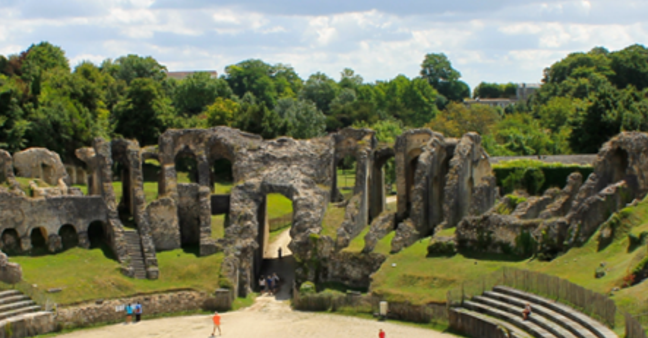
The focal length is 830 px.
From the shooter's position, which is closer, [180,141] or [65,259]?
[65,259]

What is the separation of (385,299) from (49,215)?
555 inches

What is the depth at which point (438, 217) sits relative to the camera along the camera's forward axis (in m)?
38.8

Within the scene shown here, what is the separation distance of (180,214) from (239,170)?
385 centimetres

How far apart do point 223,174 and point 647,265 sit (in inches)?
1469

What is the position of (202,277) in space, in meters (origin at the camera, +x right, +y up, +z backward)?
(-4.74, -4.22, -31.98)

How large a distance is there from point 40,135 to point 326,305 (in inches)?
945

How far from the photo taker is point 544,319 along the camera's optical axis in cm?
2426

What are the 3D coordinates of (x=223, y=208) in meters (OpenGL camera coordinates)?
(-5.26, -2.06, -42.85)

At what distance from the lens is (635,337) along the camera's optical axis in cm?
1927

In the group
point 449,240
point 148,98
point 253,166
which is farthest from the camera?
point 148,98

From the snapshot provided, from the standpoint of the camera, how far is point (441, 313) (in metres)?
27.7

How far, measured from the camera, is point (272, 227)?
45647mm

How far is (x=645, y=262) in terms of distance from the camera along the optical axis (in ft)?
83.6

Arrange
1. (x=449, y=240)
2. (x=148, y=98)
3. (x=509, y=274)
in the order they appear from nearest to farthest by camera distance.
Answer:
(x=509, y=274)
(x=449, y=240)
(x=148, y=98)

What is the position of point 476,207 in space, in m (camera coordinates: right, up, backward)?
(6.76, -1.74, -37.83)

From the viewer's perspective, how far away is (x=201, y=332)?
88.7 feet

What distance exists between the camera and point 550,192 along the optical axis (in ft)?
116

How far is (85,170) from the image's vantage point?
47.0 meters

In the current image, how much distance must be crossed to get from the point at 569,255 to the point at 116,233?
1741cm

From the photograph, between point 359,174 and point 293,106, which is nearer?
point 359,174

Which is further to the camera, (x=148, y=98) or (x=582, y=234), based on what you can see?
(x=148, y=98)

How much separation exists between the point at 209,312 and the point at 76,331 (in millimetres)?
5128
